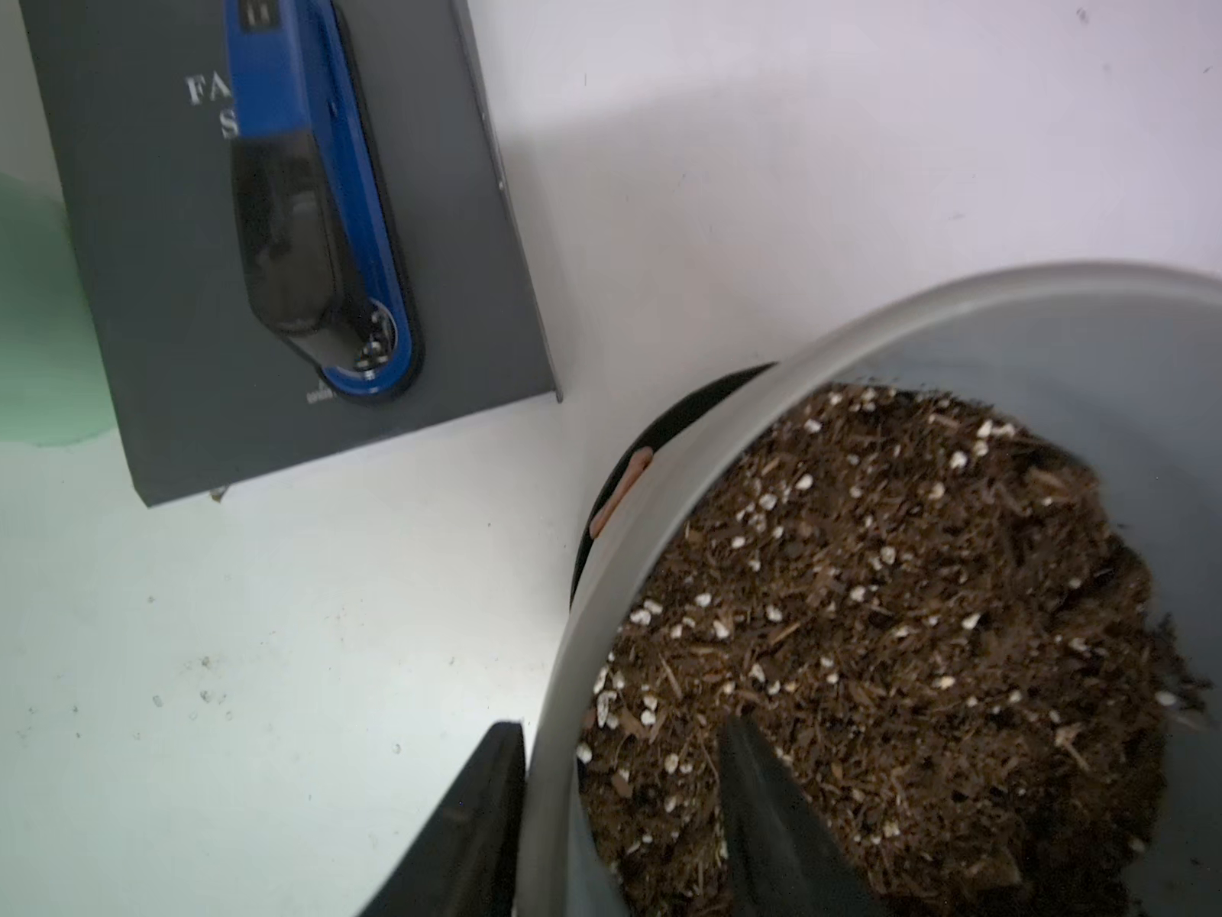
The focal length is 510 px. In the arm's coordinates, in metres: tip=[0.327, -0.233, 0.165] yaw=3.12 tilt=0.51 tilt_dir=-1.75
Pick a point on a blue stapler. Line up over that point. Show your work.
Blue stapler: at (327, 294)
Going straight down, the gripper lands at: (599, 574)
Gap right in the image ≈ -0.084 m
Gap up in the image ≈ 0.097 m
Image right, in the arm's axes = (cos(yaw), sin(yaw)) = (cos(3.12), sin(3.12)) = (-1.000, 0.022)
Image up, in the arm's axes = (-sin(yaw), cos(yaw)) = (-0.022, -1.000)
Move = gap right · image right + gap up · image up = -0.084 · (-1.000, 0.022) + 0.097 · (-0.022, -1.000) = (0.082, -0.099) m
Target = tip + move = (0.327, -0.233) + (0.082, -0.099) = (0.409, -0.332) m
Distance to move = √(0.082² + (-0.099)²) = 0.129 m
Lined up already (within 0.02 m)? 0.129 ≥ 0.02, so no
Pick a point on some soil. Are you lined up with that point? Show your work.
Soil: at (897, 594)
Going straight down, the gripper lands at: (599, 574)
Gap right in the image ≈ 0.083 m
Gap up in the image ≈ 0.014 m, after correcting for the viewing angle (in raw pixels, the point is below the landing spot)
Image right, in the arm's axes = (cos(yaw), sin(yaw)) = (cos(3.12), sin(3.12)) = (-1.000, 0.022)
Image up, in the arm's axes = (-sin(yaw), cos(yaw)) = (-0.022, -1.000)
Move = gap right · image right + gap up · image up = 0.083 · (-1.000, 0.022) + 0.014 · (-0.022, -1.000) = (-0.083, -0.012) m
Target = tip + move = (0.327, -0.233) + (-0.083, -0.012) = (0.244, -0.245) m
Distance to move = √((-0.083)² + (-0.012)²) = 0.084 m
Lined up (within 0.02 m)? 0.084 ≥ 0.02, so no
